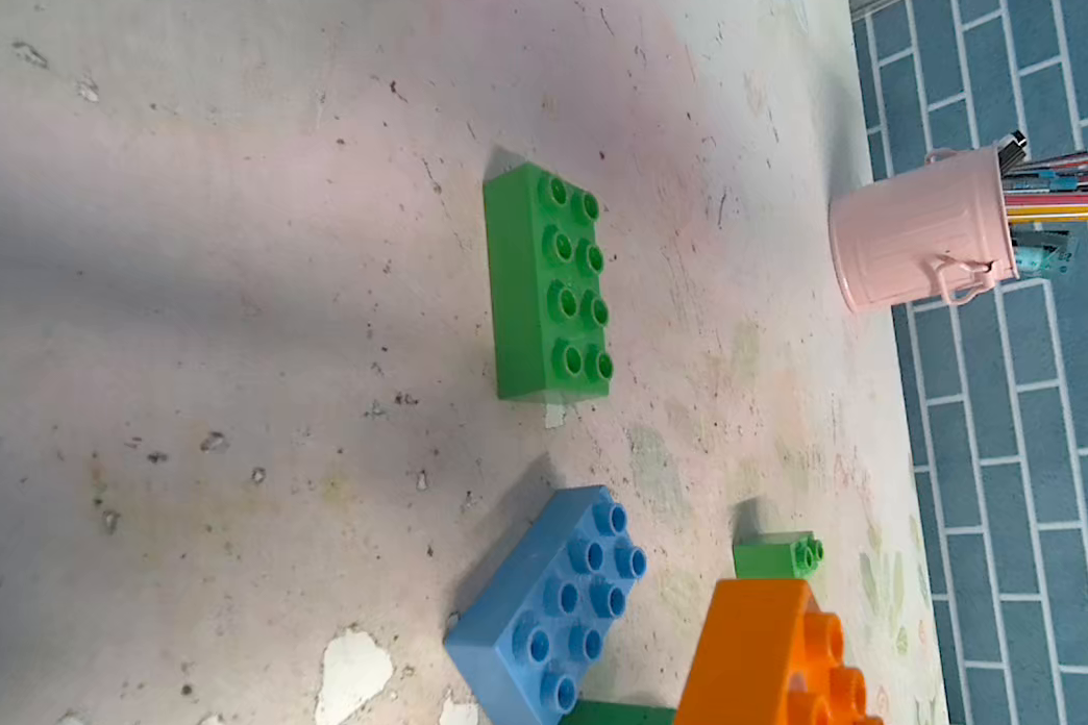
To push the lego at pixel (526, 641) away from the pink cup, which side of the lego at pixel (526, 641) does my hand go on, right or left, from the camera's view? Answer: right
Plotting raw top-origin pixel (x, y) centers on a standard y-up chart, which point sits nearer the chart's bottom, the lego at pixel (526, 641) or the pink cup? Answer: the pink cup
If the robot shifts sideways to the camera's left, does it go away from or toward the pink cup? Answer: away from
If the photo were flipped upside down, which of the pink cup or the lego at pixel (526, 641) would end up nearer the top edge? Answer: the lego
